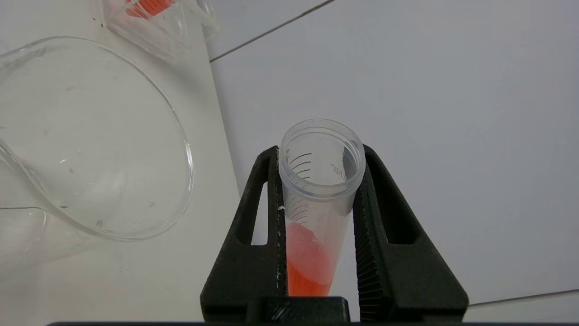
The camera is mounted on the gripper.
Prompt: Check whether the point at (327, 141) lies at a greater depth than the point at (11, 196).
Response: no

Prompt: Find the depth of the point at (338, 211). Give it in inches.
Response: 4.3 inches

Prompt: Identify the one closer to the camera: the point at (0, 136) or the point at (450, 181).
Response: the point at (0, 136)

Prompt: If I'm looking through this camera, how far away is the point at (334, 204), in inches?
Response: 4.1 inches

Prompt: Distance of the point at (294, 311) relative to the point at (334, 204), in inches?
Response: 1.9 inches

